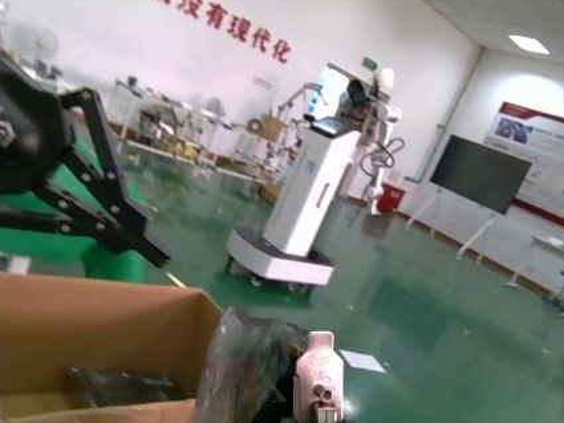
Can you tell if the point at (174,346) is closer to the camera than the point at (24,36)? yep
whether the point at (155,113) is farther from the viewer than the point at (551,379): yep
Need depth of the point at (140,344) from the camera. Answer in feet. 2.3
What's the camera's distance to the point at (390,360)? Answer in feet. 10.2
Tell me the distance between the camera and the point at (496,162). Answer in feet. 23.8
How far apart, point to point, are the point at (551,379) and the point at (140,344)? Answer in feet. 13.3
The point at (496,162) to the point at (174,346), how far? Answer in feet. 23.9
